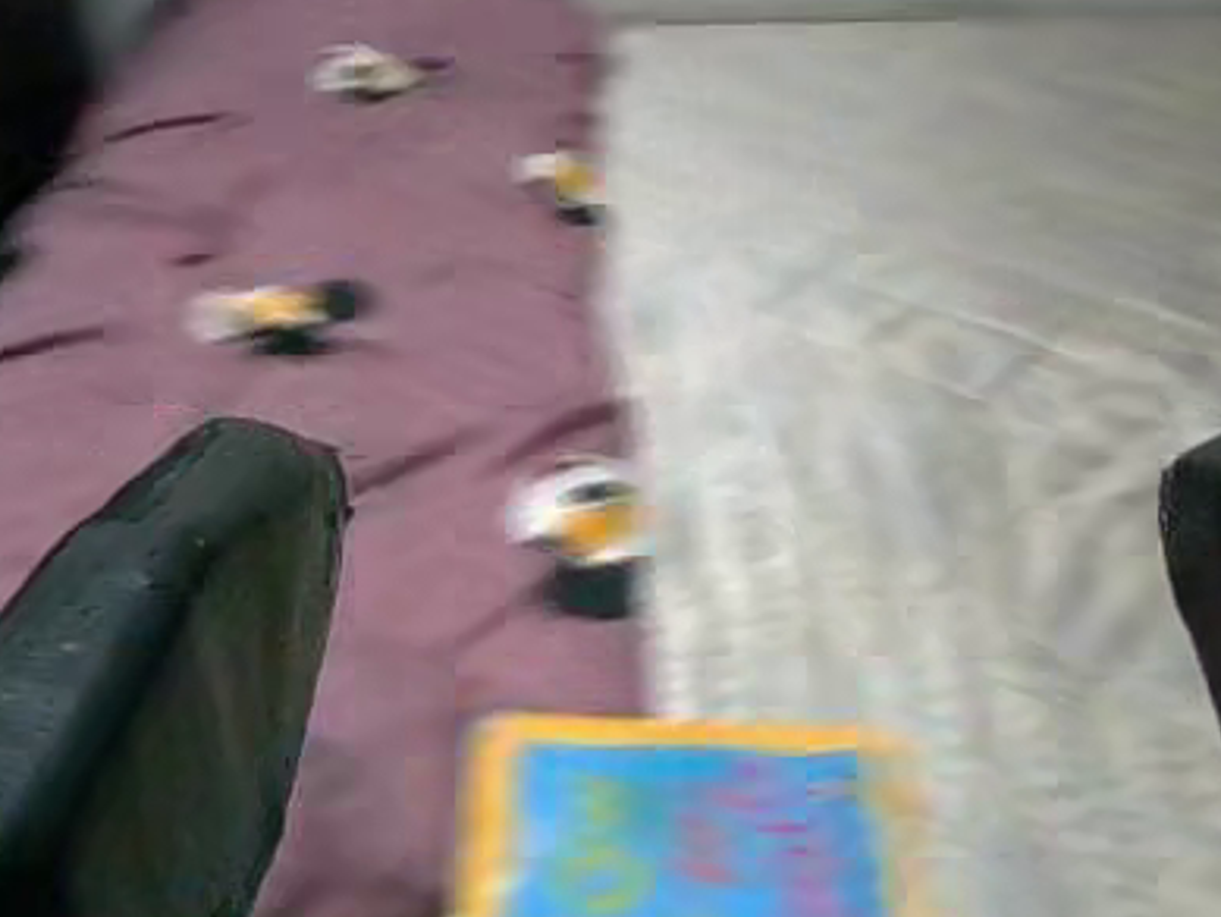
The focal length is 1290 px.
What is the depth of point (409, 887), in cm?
50.1
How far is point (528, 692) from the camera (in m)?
0.59
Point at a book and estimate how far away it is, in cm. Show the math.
Position in the image: (704, 912)
Edges: (460, 903), (931, 909)
Span in pixels = √((931 - 460)² + (909 - 903)²) = 471 px
Actual span ≈ 18.4 cm
Distance = focal length × actual span / span in pixels = 1290 × 18.4 / 471 = 50.4 cm
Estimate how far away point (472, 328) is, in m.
0.87
